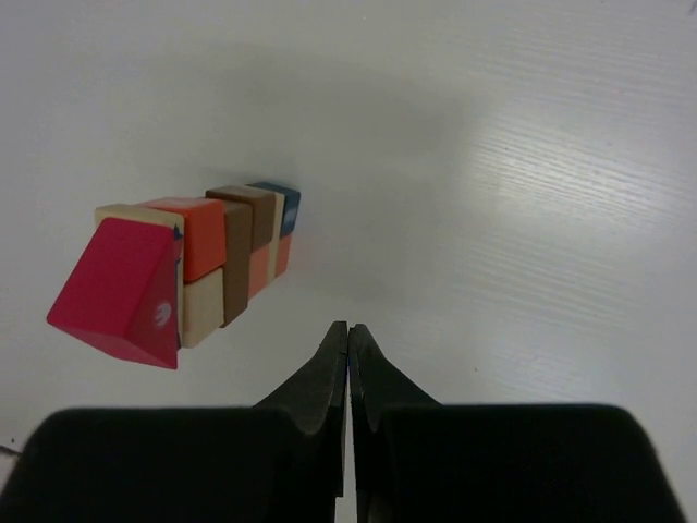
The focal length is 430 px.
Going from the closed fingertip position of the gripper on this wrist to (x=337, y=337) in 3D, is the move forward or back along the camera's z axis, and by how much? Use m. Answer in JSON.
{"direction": "back", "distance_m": 0.021}

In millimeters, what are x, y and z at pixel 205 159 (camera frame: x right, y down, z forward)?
(-108, -76, 304)

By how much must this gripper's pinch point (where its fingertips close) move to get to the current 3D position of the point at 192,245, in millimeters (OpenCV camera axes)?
(-64, -30, 24)

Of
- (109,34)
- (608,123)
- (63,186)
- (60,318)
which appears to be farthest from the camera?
(63,186)

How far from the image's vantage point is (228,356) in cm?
34.4

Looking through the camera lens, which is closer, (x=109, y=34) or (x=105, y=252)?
(x=105, y=252)

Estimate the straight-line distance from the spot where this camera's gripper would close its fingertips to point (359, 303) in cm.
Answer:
16.0

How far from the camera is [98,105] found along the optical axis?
1.016 feet

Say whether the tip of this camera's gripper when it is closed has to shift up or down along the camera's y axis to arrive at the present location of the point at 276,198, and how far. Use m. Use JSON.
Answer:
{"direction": "up", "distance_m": 0.062}

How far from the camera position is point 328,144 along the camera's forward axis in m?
0.284

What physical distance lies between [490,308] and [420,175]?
0.101 meters

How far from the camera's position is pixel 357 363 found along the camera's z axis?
4.04 inches

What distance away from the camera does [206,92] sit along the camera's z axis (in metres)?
0.291

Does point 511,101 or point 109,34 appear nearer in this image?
point 511,101

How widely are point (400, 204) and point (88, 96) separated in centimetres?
24.1

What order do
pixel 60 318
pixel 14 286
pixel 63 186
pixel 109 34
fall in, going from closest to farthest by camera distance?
pixel 60 318, pixel 109 34, pixel 63 186, pixel 14 286

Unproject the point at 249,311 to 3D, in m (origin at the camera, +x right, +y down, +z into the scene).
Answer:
(-0.082, 0.034, 0.329)

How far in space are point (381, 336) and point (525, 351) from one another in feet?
0.328

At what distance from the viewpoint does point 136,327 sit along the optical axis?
142 mm

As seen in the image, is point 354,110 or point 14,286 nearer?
point 354,110

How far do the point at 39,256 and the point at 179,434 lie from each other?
1.348 ft

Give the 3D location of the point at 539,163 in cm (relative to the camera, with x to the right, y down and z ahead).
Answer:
(11.2, -6.3, 26.1)

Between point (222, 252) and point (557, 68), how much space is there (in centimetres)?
21.4

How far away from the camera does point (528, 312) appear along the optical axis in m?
0.286

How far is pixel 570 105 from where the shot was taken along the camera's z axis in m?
0.250

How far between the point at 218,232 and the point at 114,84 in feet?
0.636

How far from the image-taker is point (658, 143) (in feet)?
0.806
